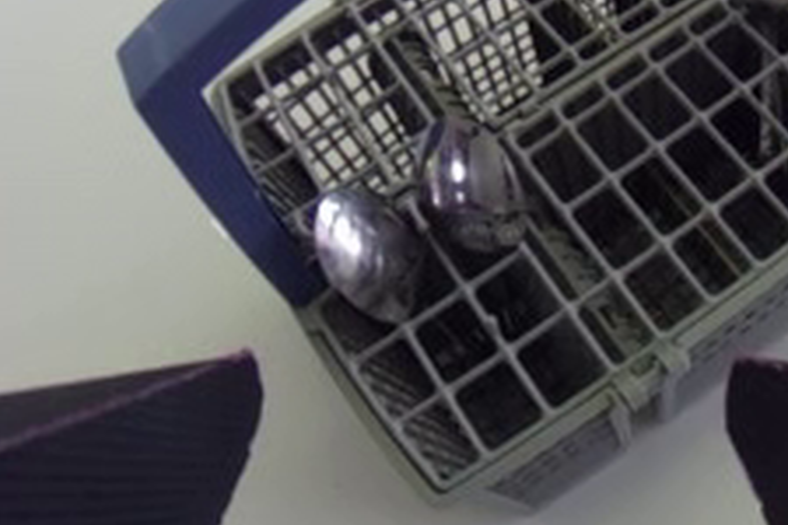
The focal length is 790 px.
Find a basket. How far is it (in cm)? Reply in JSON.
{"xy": [569, 33], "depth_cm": 23.3}
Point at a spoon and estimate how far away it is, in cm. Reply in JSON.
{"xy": [365, 239], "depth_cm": 18.1}
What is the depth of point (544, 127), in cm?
21.0
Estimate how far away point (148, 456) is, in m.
0.07
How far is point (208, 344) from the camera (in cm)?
33.2
